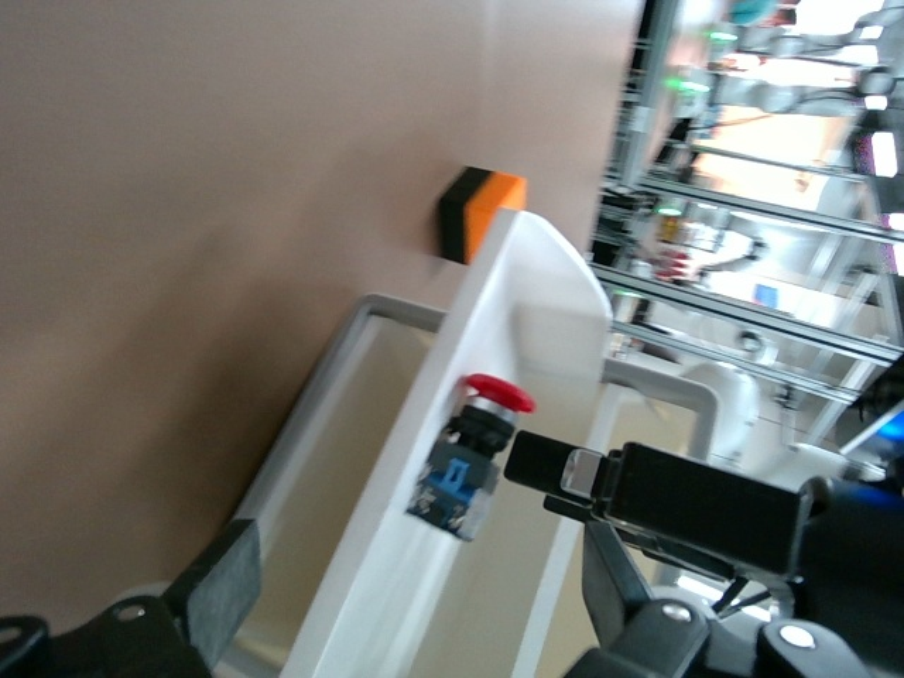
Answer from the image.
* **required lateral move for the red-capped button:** Right.
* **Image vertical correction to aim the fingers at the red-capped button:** Up.
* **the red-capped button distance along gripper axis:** 9.2 centimetres.
